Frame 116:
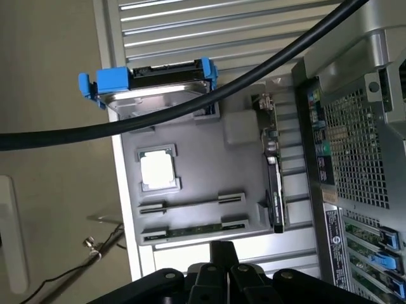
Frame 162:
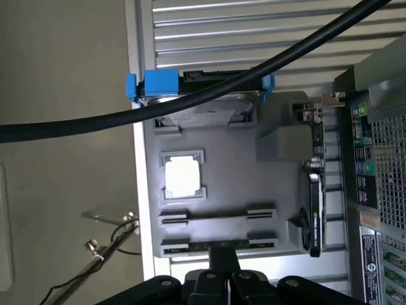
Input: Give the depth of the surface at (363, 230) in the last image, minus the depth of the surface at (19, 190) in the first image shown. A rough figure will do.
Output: -915 millimetres.
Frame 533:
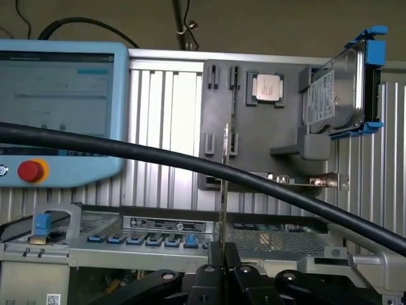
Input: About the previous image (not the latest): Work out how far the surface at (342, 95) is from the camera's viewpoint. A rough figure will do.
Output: 227 millimetres.
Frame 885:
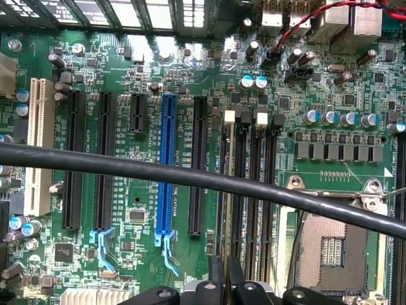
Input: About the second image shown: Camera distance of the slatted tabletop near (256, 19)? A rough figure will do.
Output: 371 millimetres.
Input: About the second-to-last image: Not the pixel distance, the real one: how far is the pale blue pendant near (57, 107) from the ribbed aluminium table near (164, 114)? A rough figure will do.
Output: 167 millimetres.
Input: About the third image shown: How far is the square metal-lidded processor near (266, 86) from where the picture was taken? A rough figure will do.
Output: 403 millimetres.
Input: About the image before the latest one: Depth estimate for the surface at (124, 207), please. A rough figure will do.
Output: 399 millimetres.
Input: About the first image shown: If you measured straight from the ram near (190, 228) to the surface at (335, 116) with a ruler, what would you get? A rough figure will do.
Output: 233 millimetres.
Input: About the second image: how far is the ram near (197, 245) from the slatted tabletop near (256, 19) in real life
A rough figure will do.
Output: 314 millimetres.
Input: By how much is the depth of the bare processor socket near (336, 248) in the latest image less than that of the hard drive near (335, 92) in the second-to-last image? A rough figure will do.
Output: 124 millimetres.
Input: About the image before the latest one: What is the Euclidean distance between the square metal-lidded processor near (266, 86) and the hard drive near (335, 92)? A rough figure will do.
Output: 116 millimetres.
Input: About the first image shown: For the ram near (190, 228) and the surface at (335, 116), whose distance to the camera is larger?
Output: The ram near (190, 228).
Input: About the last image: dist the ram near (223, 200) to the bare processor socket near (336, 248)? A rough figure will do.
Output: 86 millimetres.
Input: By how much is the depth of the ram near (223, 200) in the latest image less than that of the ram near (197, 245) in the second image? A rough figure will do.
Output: 160 millimetres.
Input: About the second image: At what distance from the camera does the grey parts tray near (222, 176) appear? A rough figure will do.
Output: 354 millimetres.
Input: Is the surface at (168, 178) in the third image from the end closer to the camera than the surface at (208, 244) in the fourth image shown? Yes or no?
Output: No.
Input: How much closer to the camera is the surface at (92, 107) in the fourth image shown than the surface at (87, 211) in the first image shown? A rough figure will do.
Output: 1052 millimetres.
